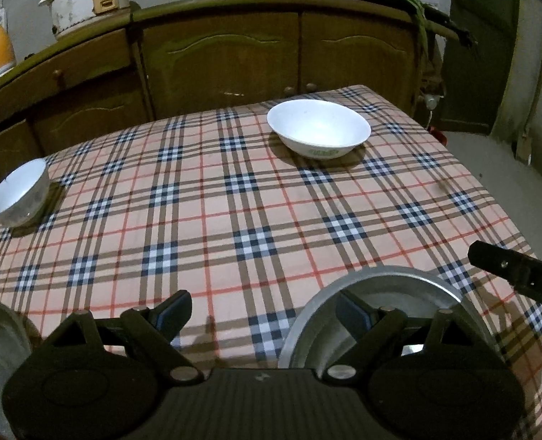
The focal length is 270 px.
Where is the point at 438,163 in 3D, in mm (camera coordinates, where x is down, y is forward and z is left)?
(-96, 371, -278)

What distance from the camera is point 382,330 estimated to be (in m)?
0.082

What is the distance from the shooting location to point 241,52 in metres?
0.540

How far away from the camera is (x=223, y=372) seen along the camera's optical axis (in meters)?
0.060

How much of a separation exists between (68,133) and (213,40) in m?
0.471

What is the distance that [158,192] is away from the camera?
32.7 centimetres

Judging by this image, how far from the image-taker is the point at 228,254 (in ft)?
0.854

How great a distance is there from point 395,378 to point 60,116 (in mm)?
835

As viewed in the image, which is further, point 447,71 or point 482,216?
point 447,71

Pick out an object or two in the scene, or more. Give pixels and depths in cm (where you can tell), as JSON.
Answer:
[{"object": "plaid-clothed table", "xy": [229, 211], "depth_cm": 30.3}, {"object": "round metal plate", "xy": [390, 286], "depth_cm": 18.9}, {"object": "small white bowl", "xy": [17, 194]}, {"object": "large white bowl", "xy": [319, 127], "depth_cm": 40.9}]

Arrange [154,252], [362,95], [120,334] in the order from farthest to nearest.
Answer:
[362,95], [154,252], [120,334]

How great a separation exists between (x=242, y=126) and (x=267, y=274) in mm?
292

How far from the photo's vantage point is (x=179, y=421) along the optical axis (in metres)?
0.041

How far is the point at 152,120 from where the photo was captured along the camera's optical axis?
0.616 metres

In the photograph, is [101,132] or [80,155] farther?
[101,132]

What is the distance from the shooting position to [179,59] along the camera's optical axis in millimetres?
520

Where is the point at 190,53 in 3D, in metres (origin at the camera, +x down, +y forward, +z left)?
(-0.392, 0.516, 0.184)

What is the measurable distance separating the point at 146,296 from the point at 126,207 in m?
0.141
